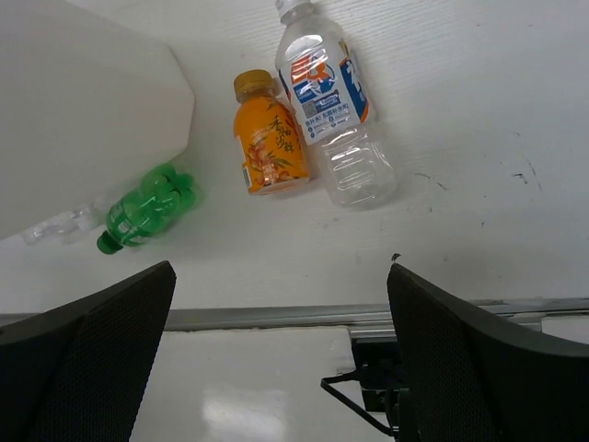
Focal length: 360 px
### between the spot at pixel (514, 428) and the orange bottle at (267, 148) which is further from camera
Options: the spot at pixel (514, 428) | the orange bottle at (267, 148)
the orange bottle at (267, 148)

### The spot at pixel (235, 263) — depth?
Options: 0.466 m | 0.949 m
0.466 m

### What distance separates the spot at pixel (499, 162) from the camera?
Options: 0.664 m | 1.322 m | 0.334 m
0.334 m

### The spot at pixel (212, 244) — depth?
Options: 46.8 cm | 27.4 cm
46.8 cm

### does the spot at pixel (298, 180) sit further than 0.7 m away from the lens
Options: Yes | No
No

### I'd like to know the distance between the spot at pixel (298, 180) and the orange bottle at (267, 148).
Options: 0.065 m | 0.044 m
0.044 m

